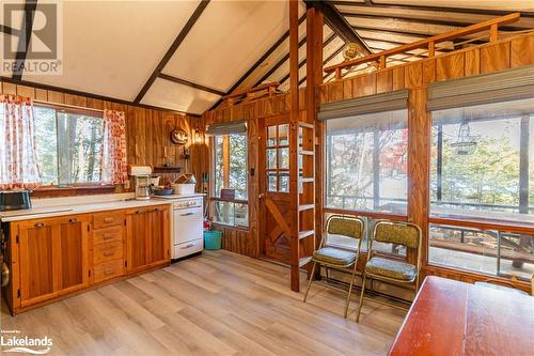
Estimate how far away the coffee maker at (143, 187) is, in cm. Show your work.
Edge pixels: (142, 175), (142, 199)
Actual span ≈ 35.5 cm
Apparent span = 199 - 175 = 24 px
Focal length ≈ 260 px
Depth = focal length × actual span / apparent span = 260 × 35.5 / 24 = 384.6 cm
